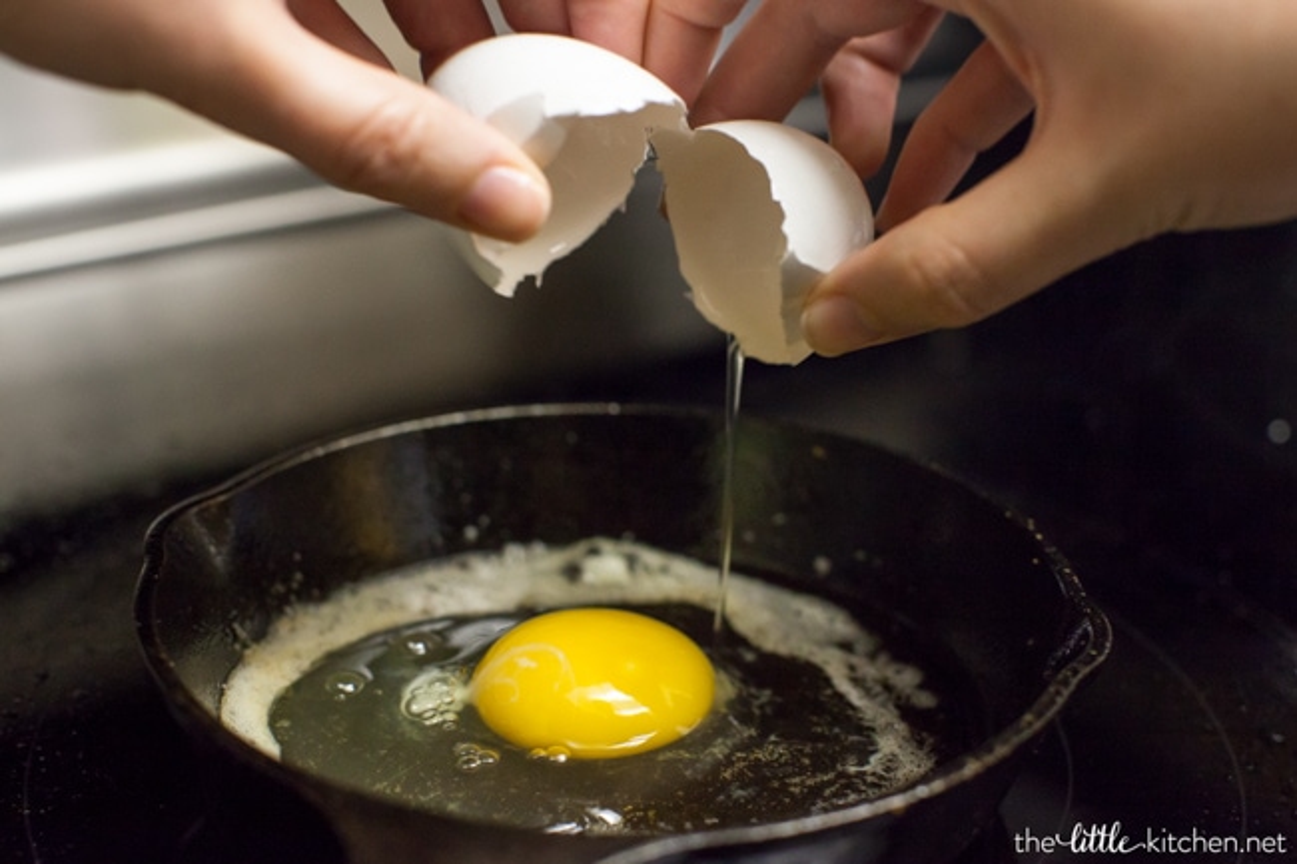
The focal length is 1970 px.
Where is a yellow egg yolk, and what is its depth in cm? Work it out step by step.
Position in the image: (593, 683)
Endpoints: (469, 685), (715, 683)
Span in the image = √((715 - 469)² + (685 - 683)²) = 246 px
Real span ≈ 4.3 cm
Depth = focal length · real span / span in the image = 1970 · 4.3 / 246 = 34.4 cm
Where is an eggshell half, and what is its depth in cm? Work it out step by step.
Position in the image: (559, 134)
Endpoints: (539, 278), (567, 38)
Span in the image = √((567 - 539)² + (278 - 38)²) = 242 px
Real span ≈ 3.9 cm
Depth = focal length · real span / span in the image = 1970 · 3.9 / 242 = 31.7 cm
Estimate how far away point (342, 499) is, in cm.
37.7
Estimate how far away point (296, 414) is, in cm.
44.4
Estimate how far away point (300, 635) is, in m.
0.368
